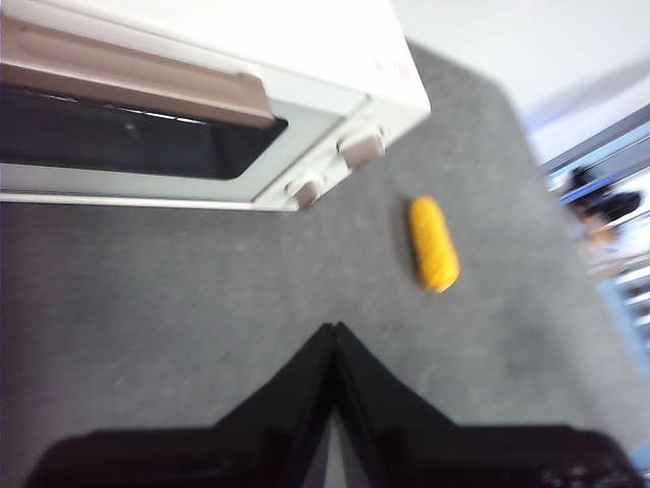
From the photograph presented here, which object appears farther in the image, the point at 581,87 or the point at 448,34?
the point at 581,87

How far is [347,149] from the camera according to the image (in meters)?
0.355

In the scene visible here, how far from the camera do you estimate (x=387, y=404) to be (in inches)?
3.34

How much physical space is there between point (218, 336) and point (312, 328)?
98mm

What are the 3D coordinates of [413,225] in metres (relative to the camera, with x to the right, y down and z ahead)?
(0.106, -0.025, 0.604)

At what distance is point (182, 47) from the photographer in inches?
8.68

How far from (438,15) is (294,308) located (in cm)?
64.0

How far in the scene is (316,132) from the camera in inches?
13.08

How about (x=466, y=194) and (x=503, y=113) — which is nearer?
(x=466, y=194)

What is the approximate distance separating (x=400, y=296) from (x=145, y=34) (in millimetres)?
410

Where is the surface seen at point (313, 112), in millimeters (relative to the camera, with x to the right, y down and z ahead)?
(-13, -87, 305)

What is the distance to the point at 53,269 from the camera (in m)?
0.333

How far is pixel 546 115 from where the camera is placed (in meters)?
1.302

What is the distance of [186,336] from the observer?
0.372 m

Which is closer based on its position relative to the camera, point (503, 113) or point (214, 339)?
point (214, 339)

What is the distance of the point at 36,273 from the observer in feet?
1.067

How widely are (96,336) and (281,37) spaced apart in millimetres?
241
